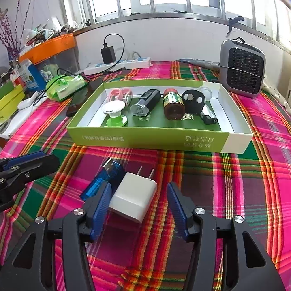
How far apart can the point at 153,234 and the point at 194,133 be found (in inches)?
4.24

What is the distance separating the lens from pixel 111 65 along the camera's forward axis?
420 millimetres

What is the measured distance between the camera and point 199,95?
19.3 cm

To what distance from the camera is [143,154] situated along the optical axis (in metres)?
0.168

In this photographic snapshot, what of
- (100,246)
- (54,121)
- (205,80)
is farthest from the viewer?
(205,80)

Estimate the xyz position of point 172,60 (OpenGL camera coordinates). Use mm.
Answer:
(113, 347, -482)

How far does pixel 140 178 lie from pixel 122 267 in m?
0.088

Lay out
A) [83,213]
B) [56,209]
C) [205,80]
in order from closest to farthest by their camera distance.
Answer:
[83,213], [56,209], [205,80]

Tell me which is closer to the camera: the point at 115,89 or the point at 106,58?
the point at 115,89

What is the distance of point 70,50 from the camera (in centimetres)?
46.0

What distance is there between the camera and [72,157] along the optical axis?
0.175 meters

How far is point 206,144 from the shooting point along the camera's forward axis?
14.8 cm

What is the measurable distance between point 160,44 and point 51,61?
460 millimetres

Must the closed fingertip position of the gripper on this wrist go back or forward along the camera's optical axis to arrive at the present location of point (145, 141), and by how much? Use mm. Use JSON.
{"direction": "forward", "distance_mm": 32}

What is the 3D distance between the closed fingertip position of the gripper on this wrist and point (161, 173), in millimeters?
33

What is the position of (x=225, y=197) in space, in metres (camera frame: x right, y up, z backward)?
(0.086, -0.054, -0.120)

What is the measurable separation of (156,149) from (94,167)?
8.1 cm

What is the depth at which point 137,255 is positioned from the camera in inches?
3.64

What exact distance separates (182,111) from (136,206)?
144mm

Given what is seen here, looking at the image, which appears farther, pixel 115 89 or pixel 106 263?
pixel 115 89

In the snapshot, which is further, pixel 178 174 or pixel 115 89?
pixel 115 89

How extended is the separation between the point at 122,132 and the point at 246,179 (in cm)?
15.9

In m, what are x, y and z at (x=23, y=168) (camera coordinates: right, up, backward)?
(-0.102, -0.019, -0.081)

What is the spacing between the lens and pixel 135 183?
0.403 feet

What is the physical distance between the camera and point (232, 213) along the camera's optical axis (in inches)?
4.20

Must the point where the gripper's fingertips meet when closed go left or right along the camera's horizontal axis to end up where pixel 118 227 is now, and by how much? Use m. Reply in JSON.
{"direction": "left", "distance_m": 0.018}

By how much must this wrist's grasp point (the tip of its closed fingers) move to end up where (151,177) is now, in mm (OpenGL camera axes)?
(13, 7, -18)
